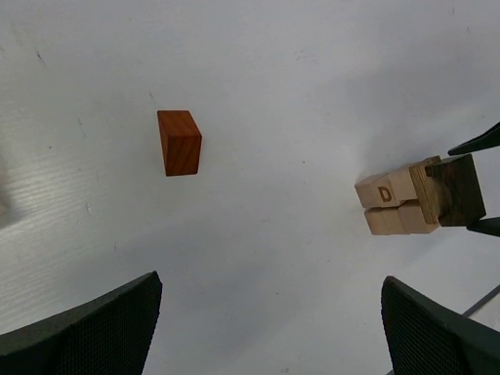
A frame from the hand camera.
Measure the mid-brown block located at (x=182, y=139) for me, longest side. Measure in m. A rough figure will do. approx. 0.06 metres
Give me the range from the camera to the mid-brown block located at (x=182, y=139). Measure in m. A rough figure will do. approx. 0.32 metres
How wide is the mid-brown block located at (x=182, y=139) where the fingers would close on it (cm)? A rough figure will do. approx. 3 centimetres
